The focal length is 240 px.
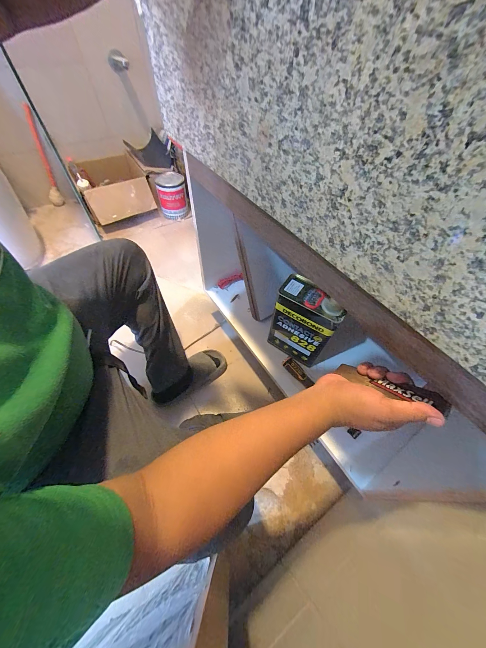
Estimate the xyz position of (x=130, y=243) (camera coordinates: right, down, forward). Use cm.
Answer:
(-30.2, -21.6, 64.7)

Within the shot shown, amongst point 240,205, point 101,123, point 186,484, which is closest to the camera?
point 186,484

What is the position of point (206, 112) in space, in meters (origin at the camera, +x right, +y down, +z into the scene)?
(-0.054, -0.319, 0.363)

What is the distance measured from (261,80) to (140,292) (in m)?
0.510

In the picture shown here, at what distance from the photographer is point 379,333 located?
1.052ft

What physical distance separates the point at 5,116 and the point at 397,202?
6.051 feet

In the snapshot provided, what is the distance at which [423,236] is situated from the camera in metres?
0.198

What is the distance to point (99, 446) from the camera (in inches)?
12.48

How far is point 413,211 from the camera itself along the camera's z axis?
19.6 cm

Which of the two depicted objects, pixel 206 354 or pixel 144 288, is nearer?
pixel 144 288

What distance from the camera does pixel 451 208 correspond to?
17.5 centimetres

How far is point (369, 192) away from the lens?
218 millimetres

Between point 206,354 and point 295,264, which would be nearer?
point 295,264

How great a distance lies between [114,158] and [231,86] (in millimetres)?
1627

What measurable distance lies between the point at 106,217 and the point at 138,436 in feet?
4.387

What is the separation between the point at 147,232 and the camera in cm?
138.3

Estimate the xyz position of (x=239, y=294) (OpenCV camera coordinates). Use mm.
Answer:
(-14, -110, 893)

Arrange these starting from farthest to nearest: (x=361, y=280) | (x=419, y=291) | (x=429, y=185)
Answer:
(x=361, y=280), (x=419, y=291), (x=429, y=185)

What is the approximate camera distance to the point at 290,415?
0.952 ft

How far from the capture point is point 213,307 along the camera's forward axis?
41.48 inches

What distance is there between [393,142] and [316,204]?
94mm

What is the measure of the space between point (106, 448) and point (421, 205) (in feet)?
1.414

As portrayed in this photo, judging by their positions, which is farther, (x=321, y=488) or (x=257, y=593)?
(x=321, y=488)
